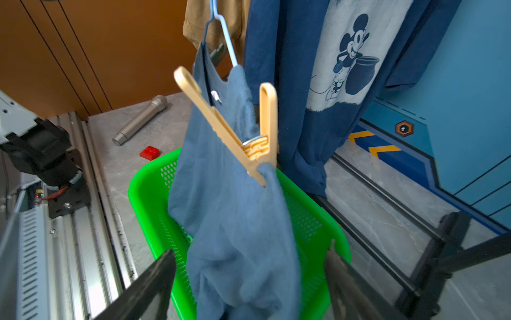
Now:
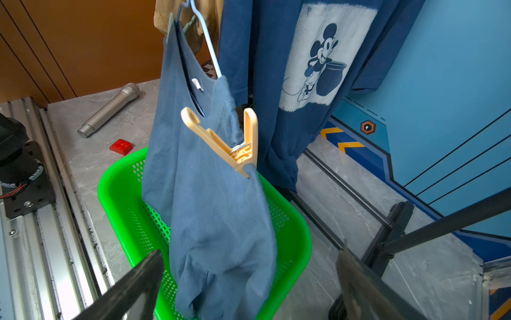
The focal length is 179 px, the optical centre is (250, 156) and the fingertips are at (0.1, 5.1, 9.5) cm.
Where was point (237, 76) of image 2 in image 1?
[263, 70]
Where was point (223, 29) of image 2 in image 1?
[251, 21]
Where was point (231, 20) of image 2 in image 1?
[259, 10]
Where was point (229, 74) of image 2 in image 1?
[256, 66]
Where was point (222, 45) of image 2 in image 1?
[249, 37]
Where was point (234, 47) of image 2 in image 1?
[261, 39]
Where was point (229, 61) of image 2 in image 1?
[256, 53]
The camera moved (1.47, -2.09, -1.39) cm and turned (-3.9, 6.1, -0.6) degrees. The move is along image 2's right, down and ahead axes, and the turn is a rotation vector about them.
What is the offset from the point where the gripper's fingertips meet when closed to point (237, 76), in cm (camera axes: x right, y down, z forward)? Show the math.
Same point in image 1: (263, 70)
Lens distortion: small
With the camera's turn undone = (263, 70) rotated by (3.9, -6.1, 0.6) degrees = (245, 55)
Disparity in y = 55 - 76 = -21 px
Pixels from centre = 55 - 156 = -101 px
Depth = (focal length × move down - pixels from centre × move ahead) / disparity = (179 × (-2.09) - (-101) × (-1.39)) / (-21) = (-374.11 - 140.39) / (-21) = -514.5 / (-21) = 24.5 cm
Right of the camera ≈ -1.8 cm
Down from the camera ≈ -10.1 cm
Offset = (right, down, depth) - fingertips = (-1.8, -10.1, 24.5) - (0.1, 5.1, 9.5) = (-1.9, -15.2, 15.0) cm
Between the fingers? no
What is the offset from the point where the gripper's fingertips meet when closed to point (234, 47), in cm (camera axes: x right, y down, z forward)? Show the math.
Same point in image 1: (261, 39)
Lens distortion: small
With the camera's turn undone = (261, 39) rotated by (3.9, -6.1, 0.6) degrees = (243, 21)
Disparity in y = 21 - 47 = -26 px
Pixels from centre = 21 - 156 = -135 px
Depth = (focal length × move down - pixels from centre × move ahead) / disparity = (179 × (-2.09) - (-135) × (-1.39)) / (-26) = (-374.11 - 187.65) / (-26) = -561.76 / (-26) = 21.6 cm
Right of the camera ≈ -1.9 cm
Down from the camera ≈ -12.2 cm
Offset = (right, down, depth) - fingertips = (-1.9, -12.2, 21.6) - (0.1, 5.1, 9.5) = (-2.0, -17.3, 12.1) cm
Between the fingers? no
